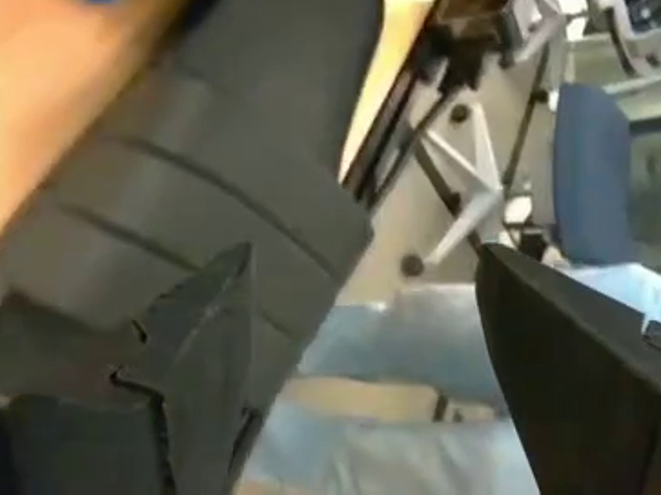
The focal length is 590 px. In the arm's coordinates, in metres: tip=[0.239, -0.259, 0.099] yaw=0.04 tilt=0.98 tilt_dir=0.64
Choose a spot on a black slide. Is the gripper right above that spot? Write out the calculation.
Black slide: at (197, 177)
Where the gripper would land: (152, 270)
Gap right in the image: about 0.012 m
Gap up in the image: about 0.026 m
Image right, in the arm's axes = (cos(yaw), sin(yaw)) = (cos(0.04), sin(0.04)) = (0.999, 0.040)
Image up, in the arm's axes = (-sin(yaw), cos(yaw)) = (-0.040, 0.999)
Move = gap right * image right + gap up * image up = 0.012 * (0.999, 0.040) + 0.026 * (-0.040, 0.999) = (0.011, 0.026) m
Goal = tip + move = (0.239, -0.259) + (0.011, 0.026) = (0.250, -0.233) m
Distance to move = sqrt(0.011^2 + 0.026^2) = 0.028 m
Lined up (within 0.02 m)? 0.028 >= 0.02, so no
